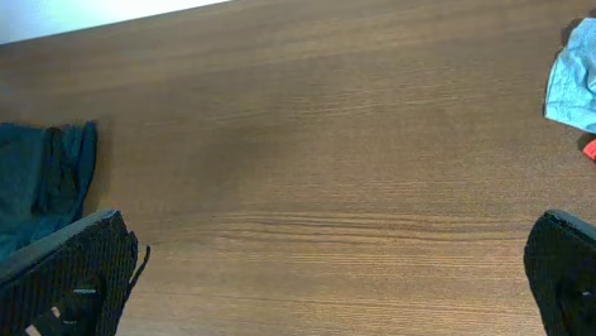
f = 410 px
Q1. At what distance from the camera does point 442,167 appear in cm?
A1. About 48.8 cm

Q2. Depth reading at point 134,105 in cm?
A2. About 73.2 cm

Q3. Give me the difference in range between point 59,172 and point 160,305, the first being farther. Answer in cm.
A3. About 11.6 cm

Q4. I'm checking: point 15,190 further than 28 cm from the camera?
A4. Yes

Q5. Give the depth of point 157,91 relative to the camera. Answer in cm.
A5. About 72.8 cm

Q6. Could you tell me how far apart point 160,305 and point 157,91 really are in cm?
A6. About 36.7 cm

